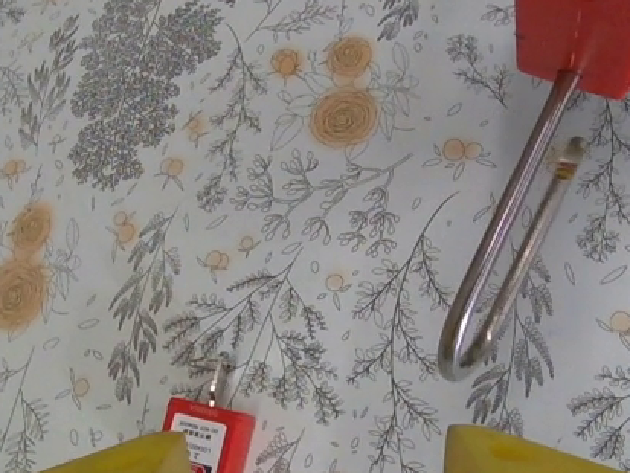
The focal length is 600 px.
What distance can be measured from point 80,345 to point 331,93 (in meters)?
0.20

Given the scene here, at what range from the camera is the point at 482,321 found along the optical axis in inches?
10.55

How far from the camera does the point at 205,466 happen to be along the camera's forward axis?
0.27m

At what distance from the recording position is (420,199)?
1.017 ft

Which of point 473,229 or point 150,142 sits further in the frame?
point 150,142

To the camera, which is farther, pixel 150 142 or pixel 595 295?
pixel 150 142

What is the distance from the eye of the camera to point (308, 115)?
1.130ft

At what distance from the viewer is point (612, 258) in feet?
0.91

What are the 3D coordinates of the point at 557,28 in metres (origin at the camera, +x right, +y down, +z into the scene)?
(0.037, -0.032, 0.091)

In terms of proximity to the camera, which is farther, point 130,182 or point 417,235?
point 130,182

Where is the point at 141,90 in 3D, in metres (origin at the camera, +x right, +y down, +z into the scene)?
(-0.113, -0.094, 0.382)

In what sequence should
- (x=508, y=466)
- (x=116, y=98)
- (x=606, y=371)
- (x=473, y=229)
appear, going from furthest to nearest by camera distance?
(x=116, y=98) > (x=473, y=229) > (x=606, y=371) > (x=508, y=466)

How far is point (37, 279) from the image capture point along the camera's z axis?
0.35 meters

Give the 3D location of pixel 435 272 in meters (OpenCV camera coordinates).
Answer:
(0.059, 0.018, 0.294)

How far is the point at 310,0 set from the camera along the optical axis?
37.5 centimetres

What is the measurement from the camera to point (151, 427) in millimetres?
300

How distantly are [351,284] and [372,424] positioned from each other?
0.07 metres

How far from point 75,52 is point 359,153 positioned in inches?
8.80

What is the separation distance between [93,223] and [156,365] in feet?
0.33

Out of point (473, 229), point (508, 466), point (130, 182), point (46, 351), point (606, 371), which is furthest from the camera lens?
point (130, 182)

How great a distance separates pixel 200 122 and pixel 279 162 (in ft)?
0.20

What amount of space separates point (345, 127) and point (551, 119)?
236 mm

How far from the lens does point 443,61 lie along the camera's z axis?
0.34 metres
